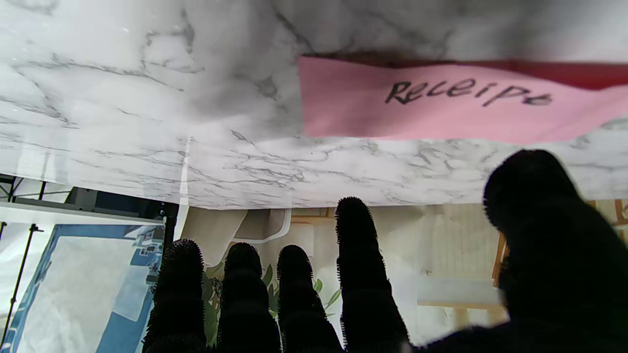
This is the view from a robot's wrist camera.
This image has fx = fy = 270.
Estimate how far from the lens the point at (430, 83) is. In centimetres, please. 11.5 centimetres.
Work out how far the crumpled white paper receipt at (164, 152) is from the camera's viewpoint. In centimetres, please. No crumpled white paper receipt visible.
